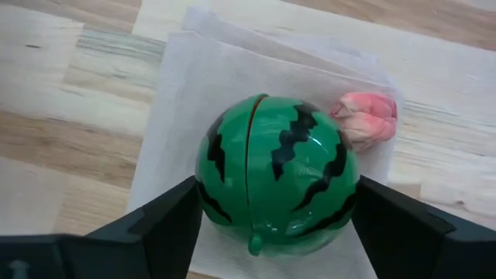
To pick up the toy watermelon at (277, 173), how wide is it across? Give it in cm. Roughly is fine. 6
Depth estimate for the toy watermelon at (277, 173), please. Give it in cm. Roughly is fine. 8
